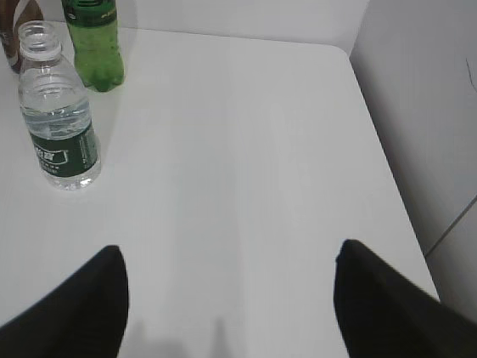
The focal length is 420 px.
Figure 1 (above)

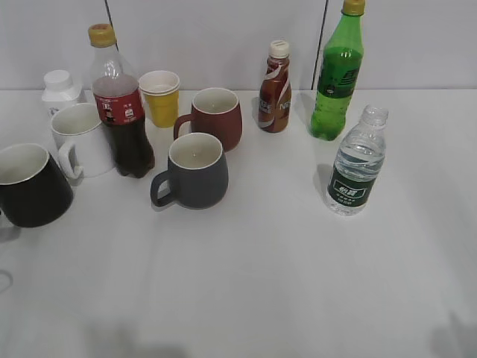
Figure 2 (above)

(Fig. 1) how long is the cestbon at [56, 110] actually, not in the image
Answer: 16.0 cm
